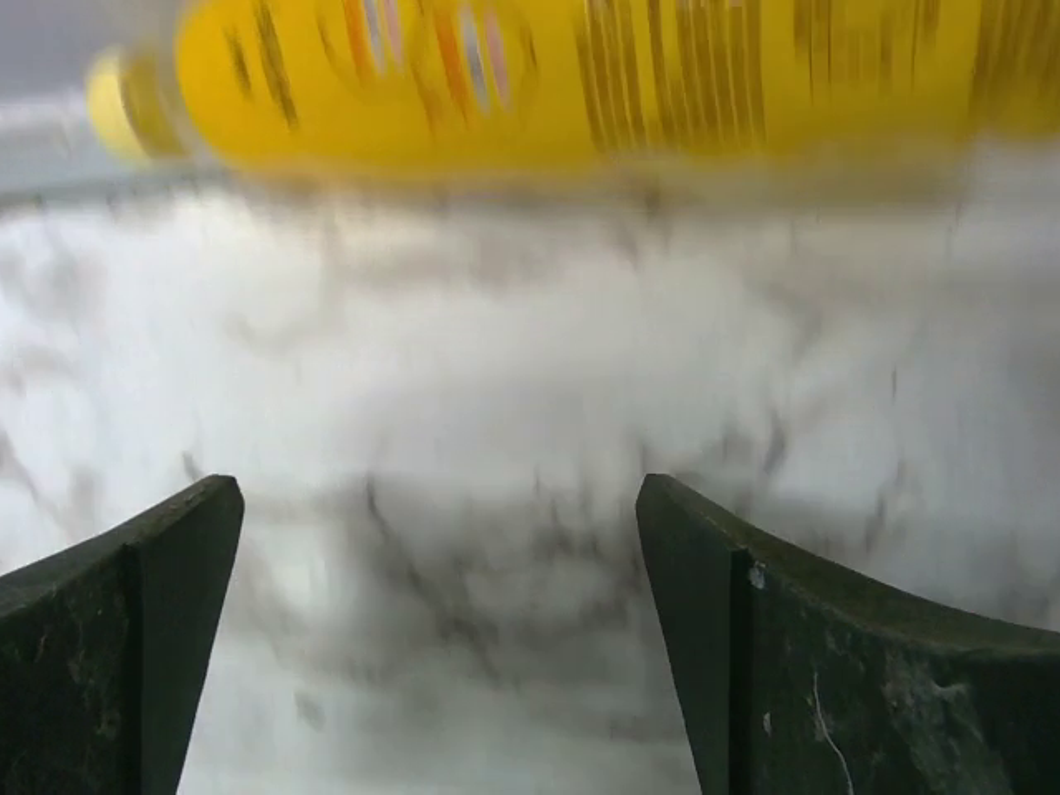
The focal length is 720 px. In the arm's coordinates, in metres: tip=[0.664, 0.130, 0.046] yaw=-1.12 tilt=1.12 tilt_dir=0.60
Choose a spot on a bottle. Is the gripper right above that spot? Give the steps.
Bottle: pixel (436, 91)
Spot straight below the gripper: (465, 499)
Gap right in the picture ≈ 0.011 m, ignoring height (the point only appears left of the landing spot because of the viewpoint)
Gap up in the picture ≈ 0.070 m
Picture right, in the arm's axes = (cos(yaw), sin(yaw)) = (cos(-1.12), sin(-1.12)) = (0.436, -0.900)
Picture up, in the arm's axes = (-sin(yaw), cos(yaw)) = (0.900, 0.436)
Move = gap right × picture right + gap up × picture up = 0.011 × (0.436, -0.900) + 0.070 × (0.900, 0.436) = (0.068, 0.021) m
New position = tip + move = (0.664, 0.130) + (0.068, 0.021) = (0.732, 0.151) m
Length of the move = √(0.068² + 0.021²) = 0.071 m
Lined up (within 0.02 m)? 0.071 ≥ 0.02, so no
